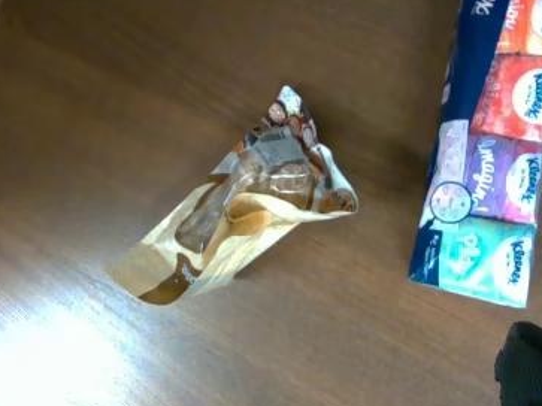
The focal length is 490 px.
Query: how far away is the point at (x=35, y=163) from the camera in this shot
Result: Close to 50.5 centimetres.
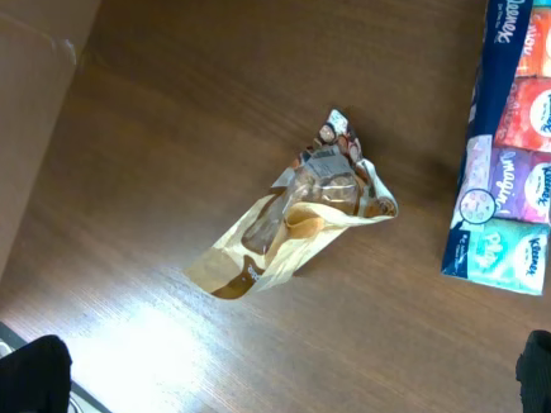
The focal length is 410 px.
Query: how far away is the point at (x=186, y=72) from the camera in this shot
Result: Close to 49.8 centimetres.
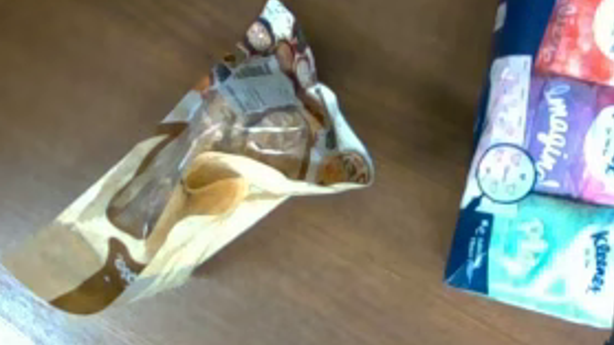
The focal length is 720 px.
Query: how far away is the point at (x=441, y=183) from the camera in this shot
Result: Close to 40.0 centimetres.
